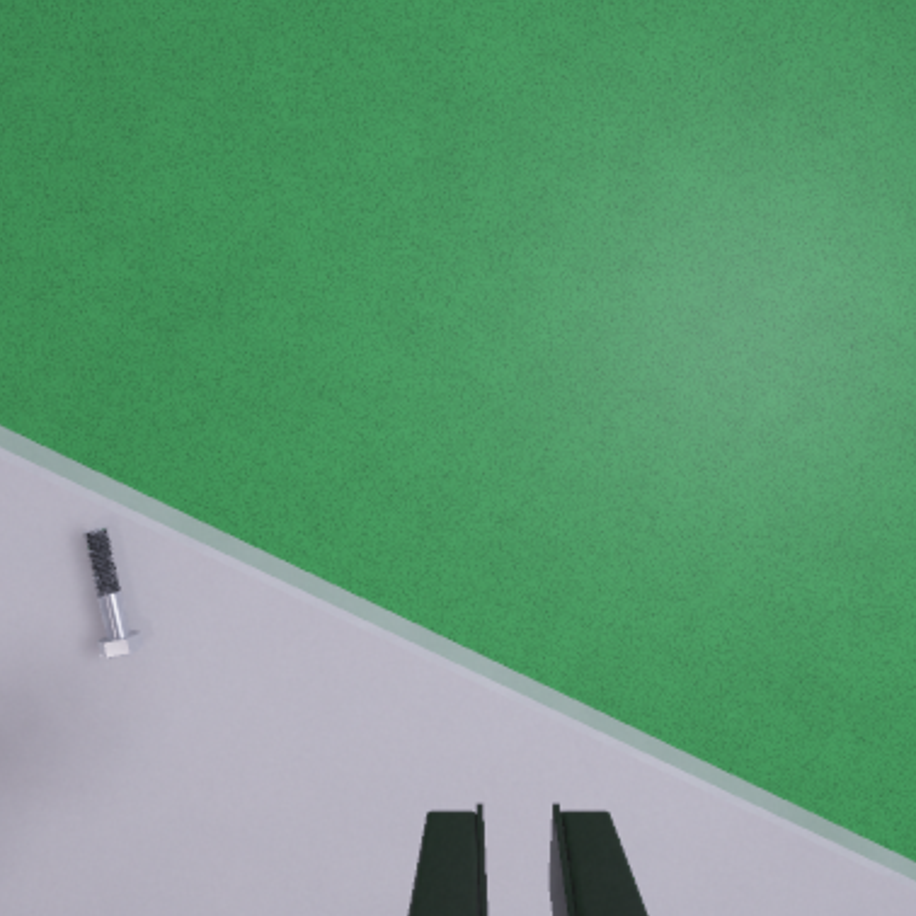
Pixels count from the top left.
Compute the distance along the gripper's forward axis from the finger tips to the bolt at [110, 599]. Measure in centimetres.
Answer: 10.7 cm
Which direction and how far sideways to align the fingertips with the bolt at [110, 599]? Measure in centimetres.
Answer: 9.2 cm left
Work out how much the end effector should move sideways and vertically to point at pixel [102, 854]. Measure in centimetres.
Answer: 9.9 cm left and 8.6 cm down
By how much should the gripper move forward to bring its tips level with pixel [102, 854]? Measure in centimetres.
Answer: 9.4 cm
